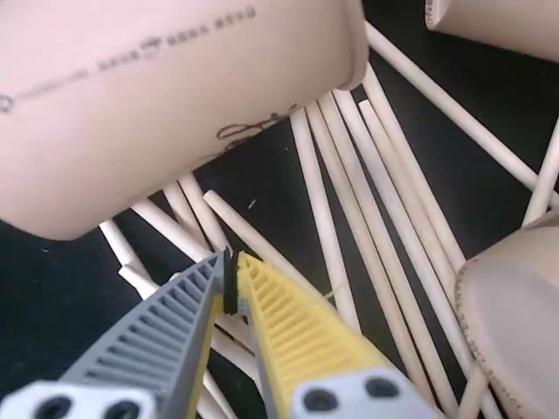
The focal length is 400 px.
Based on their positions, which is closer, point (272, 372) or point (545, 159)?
point (272, 372)

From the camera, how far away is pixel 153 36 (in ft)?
0.257

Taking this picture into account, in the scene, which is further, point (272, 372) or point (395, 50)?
point (395, 50)

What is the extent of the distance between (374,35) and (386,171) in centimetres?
5.2

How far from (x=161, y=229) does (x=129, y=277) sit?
0.75 inches

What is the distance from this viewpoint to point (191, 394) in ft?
0.289

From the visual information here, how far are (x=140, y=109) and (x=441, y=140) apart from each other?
0.380 ft

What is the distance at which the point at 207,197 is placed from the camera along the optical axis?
0.457ft

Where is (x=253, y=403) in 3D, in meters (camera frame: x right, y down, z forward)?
(-0.005, 0.067, 0.135)

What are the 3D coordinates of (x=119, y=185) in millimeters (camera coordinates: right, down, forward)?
(-36, -5, 96)

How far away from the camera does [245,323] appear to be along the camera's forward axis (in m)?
0.137

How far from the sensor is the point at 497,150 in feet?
0.489

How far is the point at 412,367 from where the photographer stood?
140 mm

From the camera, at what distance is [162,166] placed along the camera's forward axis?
0.098m

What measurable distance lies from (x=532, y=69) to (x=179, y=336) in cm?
16.7

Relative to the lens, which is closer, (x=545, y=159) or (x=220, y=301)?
(x=220, y=301)

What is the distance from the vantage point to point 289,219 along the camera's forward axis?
0.476 ft

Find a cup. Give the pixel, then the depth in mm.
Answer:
(167, 97), 84 mm
